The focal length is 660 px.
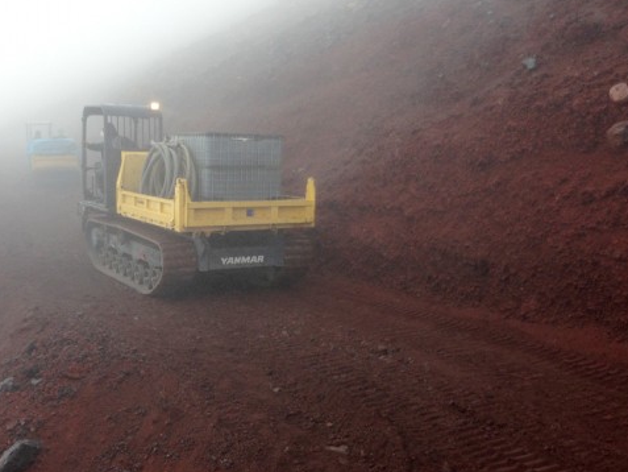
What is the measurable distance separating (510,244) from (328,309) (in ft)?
8.42

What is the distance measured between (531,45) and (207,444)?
1056cm

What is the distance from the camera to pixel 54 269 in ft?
38.7

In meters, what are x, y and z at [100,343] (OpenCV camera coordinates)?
(-2.34, 1.17, 7.13)

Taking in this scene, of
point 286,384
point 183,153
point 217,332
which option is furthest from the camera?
point 183,153

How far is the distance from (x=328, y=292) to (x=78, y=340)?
12.5 feet

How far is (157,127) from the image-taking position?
40.3 feet

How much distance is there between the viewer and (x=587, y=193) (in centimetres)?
877

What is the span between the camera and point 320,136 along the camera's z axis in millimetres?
15489

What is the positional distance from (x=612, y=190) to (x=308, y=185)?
13.0 ft

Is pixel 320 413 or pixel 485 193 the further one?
pixel 485 193

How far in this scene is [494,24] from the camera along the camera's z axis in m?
14.8

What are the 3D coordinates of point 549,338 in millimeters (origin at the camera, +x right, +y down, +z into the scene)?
(2631, 1144, 7538)

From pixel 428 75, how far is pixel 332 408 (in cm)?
1076

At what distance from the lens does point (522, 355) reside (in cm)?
705

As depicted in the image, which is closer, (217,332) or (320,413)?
(320,413)

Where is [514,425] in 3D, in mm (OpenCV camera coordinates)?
(1578, 1494, 5292)

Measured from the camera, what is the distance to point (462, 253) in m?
9.36

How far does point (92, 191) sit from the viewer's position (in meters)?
12.2

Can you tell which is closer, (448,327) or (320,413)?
(320,413)

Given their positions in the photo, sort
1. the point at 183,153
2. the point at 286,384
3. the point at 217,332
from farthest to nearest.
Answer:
the point at 183,153 → the point at 217,332 → the point at 286,384

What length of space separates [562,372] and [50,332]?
18.7ft

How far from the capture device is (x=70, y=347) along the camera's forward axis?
7.07m
